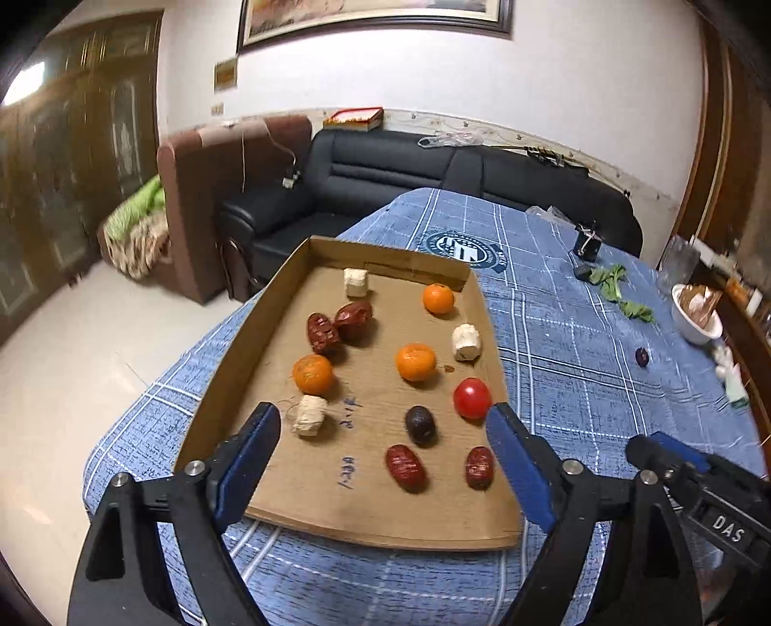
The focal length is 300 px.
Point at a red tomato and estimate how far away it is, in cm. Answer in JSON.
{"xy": [472, 398], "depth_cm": 21.1}
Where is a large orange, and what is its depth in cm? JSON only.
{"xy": [416, 359], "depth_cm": 23.1}
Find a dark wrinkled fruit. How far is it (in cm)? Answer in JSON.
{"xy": [480, 463], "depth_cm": 17.6}
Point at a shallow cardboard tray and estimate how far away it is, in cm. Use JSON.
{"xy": [330, 483], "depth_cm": 17.1}
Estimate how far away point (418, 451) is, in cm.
19.7
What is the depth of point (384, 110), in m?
1.393
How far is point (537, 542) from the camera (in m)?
0.143
